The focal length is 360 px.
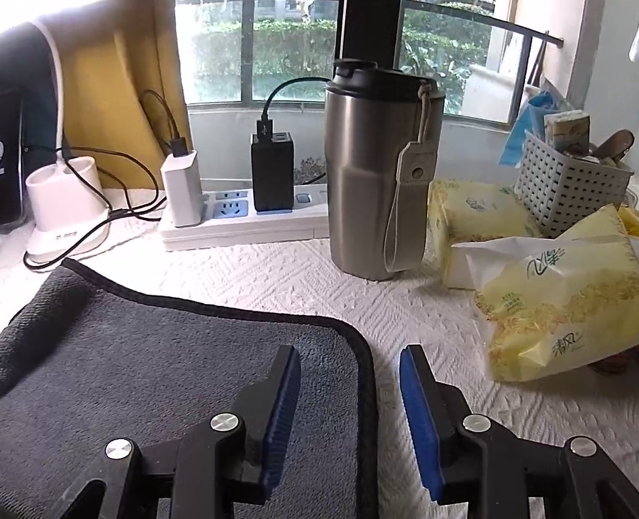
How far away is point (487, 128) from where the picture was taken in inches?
72.19

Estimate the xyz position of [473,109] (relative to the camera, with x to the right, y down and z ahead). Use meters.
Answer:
(0.980, -0.976, 2.049)

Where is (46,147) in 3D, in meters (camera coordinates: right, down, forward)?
(-0.359, -0.143, 0.355)

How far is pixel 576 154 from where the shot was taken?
0.260 meters

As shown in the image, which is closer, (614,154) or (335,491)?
(335,491)

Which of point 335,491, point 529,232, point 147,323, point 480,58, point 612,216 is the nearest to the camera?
point 335,491

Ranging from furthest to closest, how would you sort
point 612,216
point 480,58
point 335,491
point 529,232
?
point 480,58 → point 529,232 → point 612,216 → point 335,491

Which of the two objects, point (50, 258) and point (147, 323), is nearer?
point (147, 323)

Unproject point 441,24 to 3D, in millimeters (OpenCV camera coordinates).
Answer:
(692, -1395, 1730)

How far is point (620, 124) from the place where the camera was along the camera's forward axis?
59.94 inches

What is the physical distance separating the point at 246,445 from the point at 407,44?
2.260 m

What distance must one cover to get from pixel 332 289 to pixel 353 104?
14.3 centimetres

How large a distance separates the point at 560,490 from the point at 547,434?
156 mm

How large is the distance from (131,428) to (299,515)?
0.343 ft

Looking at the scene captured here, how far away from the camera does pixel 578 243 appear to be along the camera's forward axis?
0.560ft

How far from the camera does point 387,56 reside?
0.402m

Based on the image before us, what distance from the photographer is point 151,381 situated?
0.198 m

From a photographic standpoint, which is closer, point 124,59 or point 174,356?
point 174,356

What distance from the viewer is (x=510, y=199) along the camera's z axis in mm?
315

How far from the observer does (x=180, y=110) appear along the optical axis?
1.127 feet

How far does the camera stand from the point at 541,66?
166.6 cm

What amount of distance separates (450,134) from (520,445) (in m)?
2.083

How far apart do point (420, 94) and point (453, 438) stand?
202 mm
